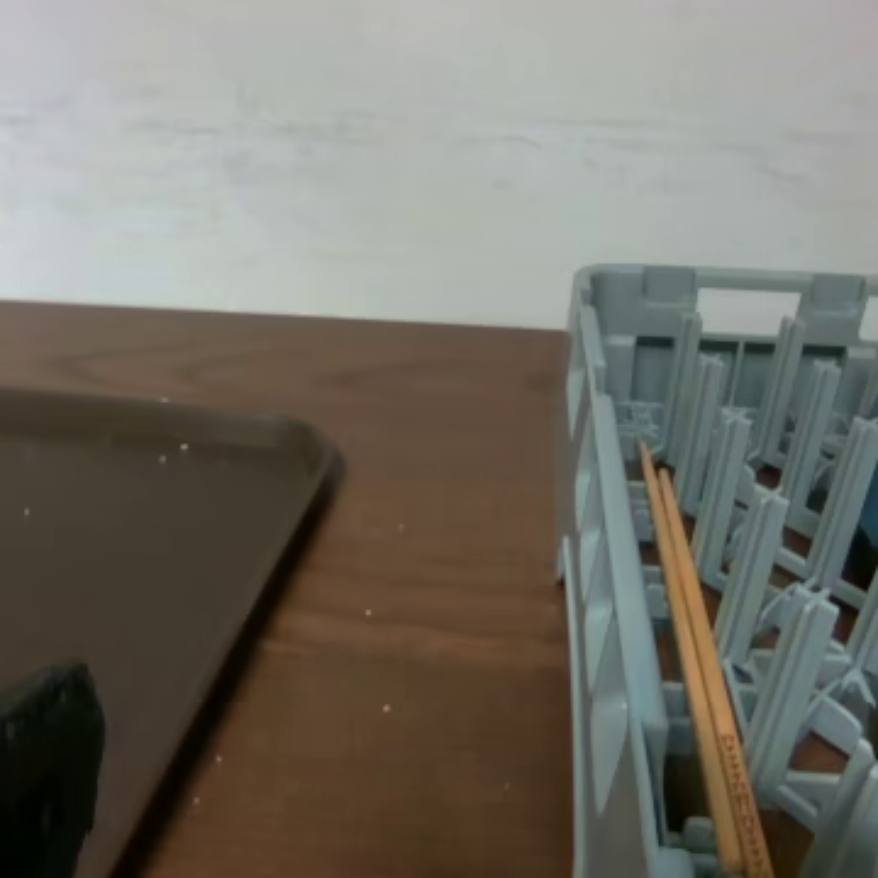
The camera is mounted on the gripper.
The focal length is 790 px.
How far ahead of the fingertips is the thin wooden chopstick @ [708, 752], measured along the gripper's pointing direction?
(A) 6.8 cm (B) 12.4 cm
B
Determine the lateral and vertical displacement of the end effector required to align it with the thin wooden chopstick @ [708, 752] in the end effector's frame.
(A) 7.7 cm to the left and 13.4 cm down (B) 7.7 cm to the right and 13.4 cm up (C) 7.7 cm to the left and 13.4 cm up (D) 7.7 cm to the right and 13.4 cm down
D
